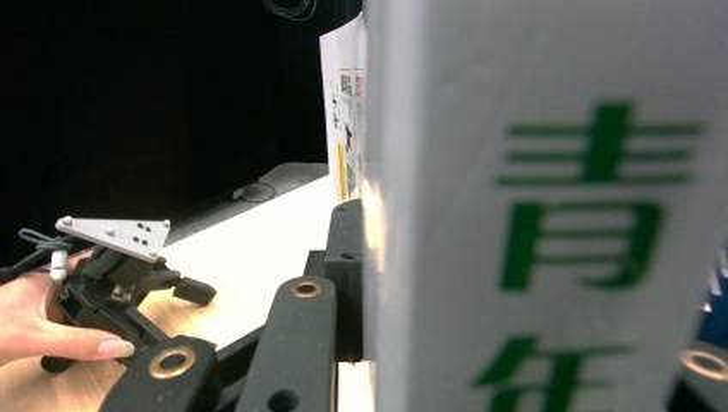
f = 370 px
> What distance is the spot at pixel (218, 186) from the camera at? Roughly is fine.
The spot at pixel (218, 186) sits about 158 centimeters away.
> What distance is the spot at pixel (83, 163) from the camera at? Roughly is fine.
The spot at pixel (83, 163) sits about 115 centimeters away.
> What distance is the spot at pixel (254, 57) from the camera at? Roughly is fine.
The spot at pixel (254, 57) sits about 146 centimeters away.
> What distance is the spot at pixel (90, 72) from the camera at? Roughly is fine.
The spot at pixel (90, 72) sits about 108 centimeters away.
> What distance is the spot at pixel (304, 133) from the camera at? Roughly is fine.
The spot at pixel (304, 133) sits about 177 centimeters away.
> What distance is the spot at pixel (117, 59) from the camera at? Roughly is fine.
The spot at pixel (117, 59) sits about 112 centimeters away.
